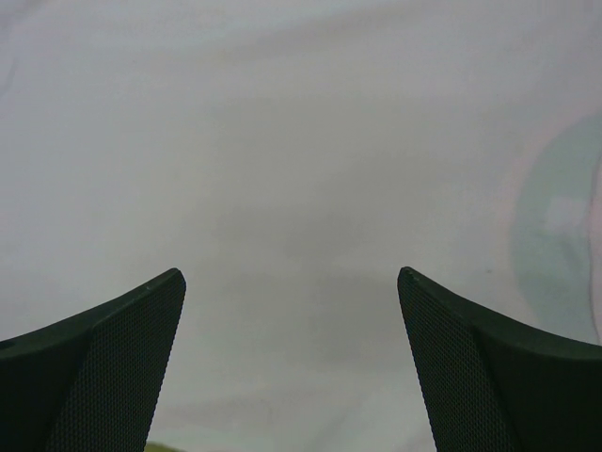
pixel (153, 188) vs pixel (464, 265) farther - pixel (153, 188)
depth at pixel (241, 146) - 284 mm
more distant of pixel (0, 223) / pixel (105, 406) - pixel (0, 223)
pixel (382, 311) depth value - 262 mm
depth of pixel (562, 334) - 236 mm
straight-line distance pixel (0, 223) to pixel (105, 406) - 343 mm
point-to-point distance pixel (464, 265)–pixel (562, 334) - 74 mm
